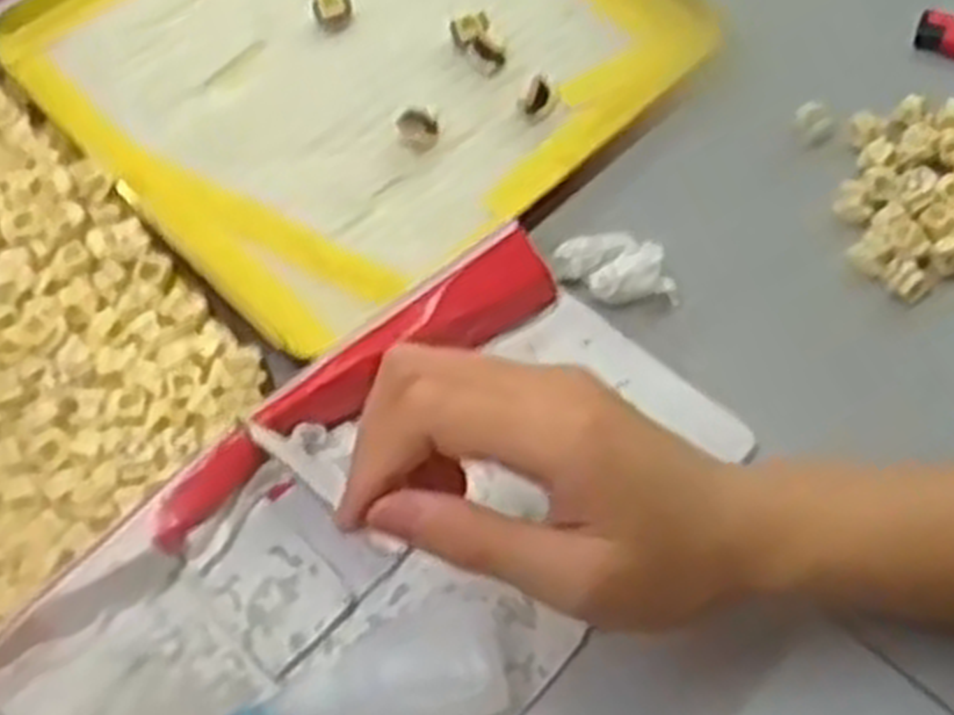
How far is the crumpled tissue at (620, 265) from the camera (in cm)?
47.5
